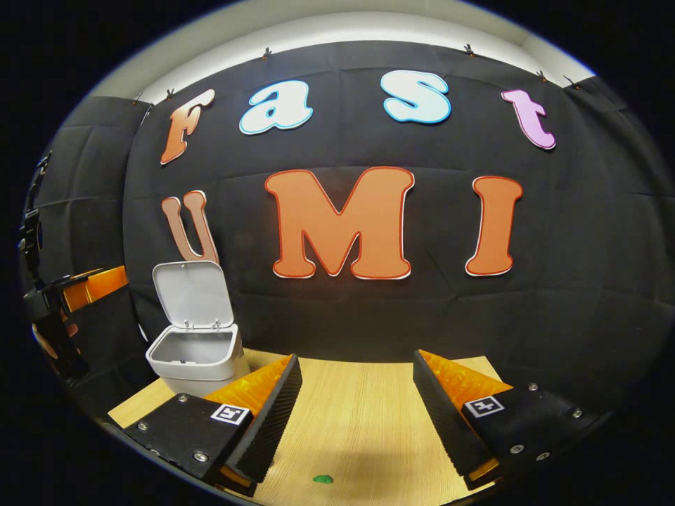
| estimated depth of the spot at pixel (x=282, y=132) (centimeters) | 57.0 |
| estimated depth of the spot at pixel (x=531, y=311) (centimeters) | 52.6 |
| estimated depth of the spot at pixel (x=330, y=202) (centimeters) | 55.2 |
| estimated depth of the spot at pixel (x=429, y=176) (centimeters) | 51.4 |
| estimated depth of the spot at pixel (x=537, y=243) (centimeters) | 48.6 |
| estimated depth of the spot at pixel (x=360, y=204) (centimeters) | 54.1 |
